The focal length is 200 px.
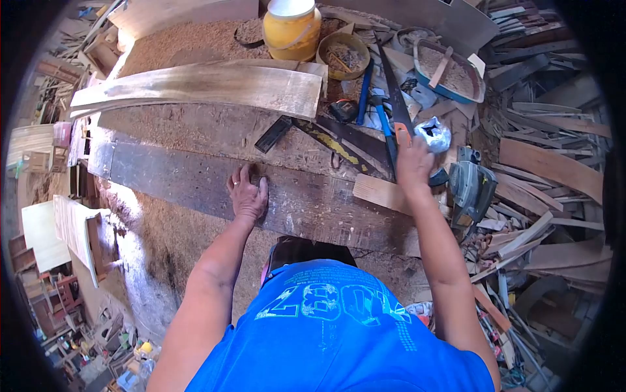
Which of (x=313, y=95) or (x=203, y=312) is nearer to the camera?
(x=203, y=312)

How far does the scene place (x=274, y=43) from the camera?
1.426ft

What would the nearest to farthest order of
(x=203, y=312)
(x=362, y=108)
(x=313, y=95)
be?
(x=203, y=312)
(x=313, y=95)
(x=362, y=108)

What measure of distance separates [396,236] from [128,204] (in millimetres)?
2105

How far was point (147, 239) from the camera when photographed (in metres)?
1.352

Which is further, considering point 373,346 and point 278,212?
point 278,212

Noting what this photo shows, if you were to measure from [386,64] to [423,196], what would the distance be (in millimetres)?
433

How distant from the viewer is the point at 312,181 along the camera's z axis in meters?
0.554

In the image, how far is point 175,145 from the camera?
1.808 ft

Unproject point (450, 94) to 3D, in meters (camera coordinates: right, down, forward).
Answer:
(0.442, -0.334, 0.464)

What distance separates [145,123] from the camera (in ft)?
1.793

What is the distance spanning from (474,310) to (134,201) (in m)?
2.197

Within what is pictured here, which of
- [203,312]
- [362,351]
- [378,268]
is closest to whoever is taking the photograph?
[362,351]

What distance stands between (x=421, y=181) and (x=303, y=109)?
31.0 centimetres

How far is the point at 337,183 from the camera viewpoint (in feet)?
1.809

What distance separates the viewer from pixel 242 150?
55.6cm

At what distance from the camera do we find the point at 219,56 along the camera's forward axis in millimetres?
539

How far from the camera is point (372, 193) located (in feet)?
1.742

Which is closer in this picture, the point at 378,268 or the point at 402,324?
the point at 402,324

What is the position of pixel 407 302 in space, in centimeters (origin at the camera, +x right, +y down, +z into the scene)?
(74.2, 81.1, 129.6)

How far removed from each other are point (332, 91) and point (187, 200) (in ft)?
1.881

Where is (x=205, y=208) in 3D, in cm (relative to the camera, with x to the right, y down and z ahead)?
(-33.1, 2.9, 55.8)

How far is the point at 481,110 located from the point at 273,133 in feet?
6.157
